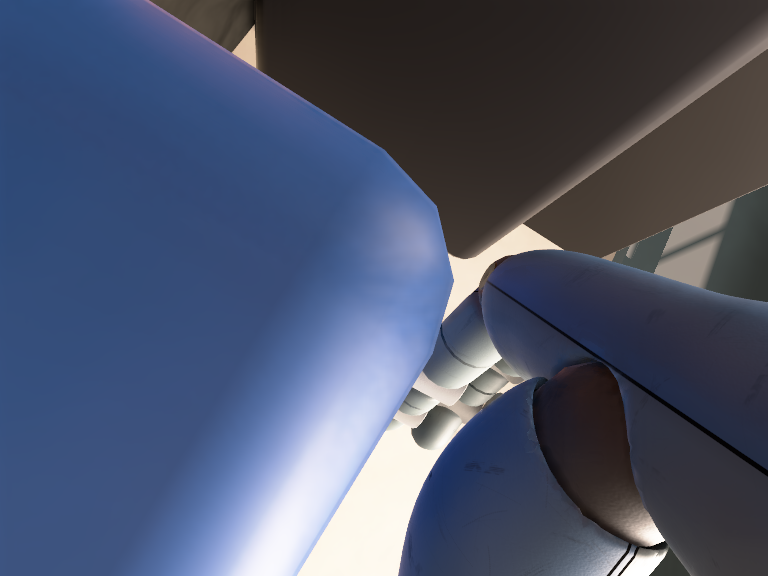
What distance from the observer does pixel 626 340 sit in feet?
0.36

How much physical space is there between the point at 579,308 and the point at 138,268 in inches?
3.86

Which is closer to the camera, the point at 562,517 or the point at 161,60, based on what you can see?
the point at 161,60

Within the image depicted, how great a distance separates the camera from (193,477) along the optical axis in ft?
0.26

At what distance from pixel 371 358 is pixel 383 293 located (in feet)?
0.04

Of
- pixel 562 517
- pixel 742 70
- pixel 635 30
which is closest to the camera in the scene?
pixel 562 517

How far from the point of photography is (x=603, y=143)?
0.43 m

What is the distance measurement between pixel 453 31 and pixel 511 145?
4.73 inches

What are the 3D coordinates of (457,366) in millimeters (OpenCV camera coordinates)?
(31, 33, 229)

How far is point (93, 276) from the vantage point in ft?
0.25

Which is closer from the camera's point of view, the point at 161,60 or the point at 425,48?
the point at 161,60

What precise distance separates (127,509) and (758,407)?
0.303 ft

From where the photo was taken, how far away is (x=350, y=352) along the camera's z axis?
8.4cm

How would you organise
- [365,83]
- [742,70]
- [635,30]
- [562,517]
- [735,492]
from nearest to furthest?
1. [735,492]
2. [562,517]
3. [635,30]
4. [742,70]
5. [365,83]

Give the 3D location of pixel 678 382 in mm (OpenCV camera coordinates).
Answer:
(50, 16, 92)

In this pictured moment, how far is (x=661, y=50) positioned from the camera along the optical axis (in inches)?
13.17

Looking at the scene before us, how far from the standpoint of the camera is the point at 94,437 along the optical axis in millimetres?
78

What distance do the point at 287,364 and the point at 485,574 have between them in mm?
65

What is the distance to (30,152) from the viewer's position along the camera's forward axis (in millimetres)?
76

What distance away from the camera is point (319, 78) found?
548 mm

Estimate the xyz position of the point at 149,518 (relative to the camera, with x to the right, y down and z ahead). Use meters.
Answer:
(-0.034, 0.033, 0.079)

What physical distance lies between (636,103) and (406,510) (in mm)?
1651
